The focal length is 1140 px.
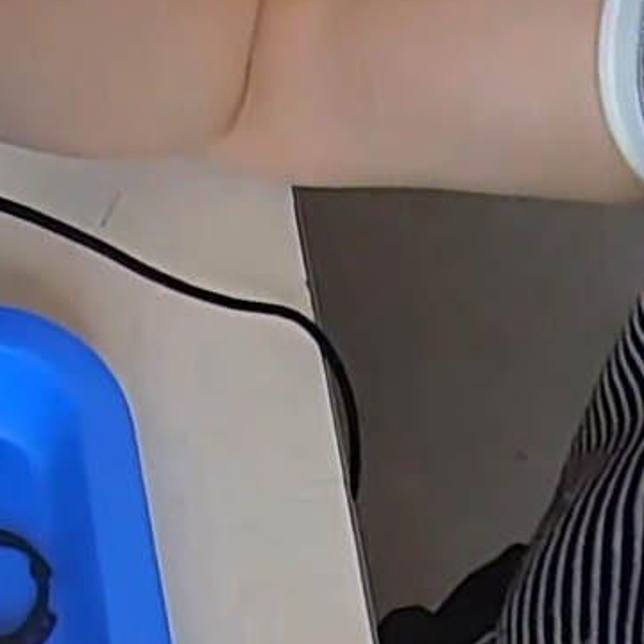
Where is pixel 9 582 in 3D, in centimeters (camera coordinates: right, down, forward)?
(-8.4, 7.1, 29.9)

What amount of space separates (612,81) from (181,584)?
0.171 metres

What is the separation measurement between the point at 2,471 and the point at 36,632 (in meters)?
0.049

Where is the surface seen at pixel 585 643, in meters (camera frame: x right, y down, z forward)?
(0.056, 0.070, 0.258)

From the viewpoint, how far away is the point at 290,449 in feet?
1.128

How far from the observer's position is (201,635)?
0.310 meters

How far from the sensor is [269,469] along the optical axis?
34.0 cm

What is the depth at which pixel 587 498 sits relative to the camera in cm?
28.7

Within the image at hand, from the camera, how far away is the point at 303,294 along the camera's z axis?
38.4 centimetres

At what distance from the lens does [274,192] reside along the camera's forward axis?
0.383 meters

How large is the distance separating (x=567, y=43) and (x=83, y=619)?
186 millimetres

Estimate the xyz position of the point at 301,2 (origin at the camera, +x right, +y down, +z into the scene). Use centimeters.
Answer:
(-0.7, -9.1, 32.9)

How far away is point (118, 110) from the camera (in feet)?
1.036

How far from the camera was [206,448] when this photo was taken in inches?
13.30

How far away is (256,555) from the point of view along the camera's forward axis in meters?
0.327
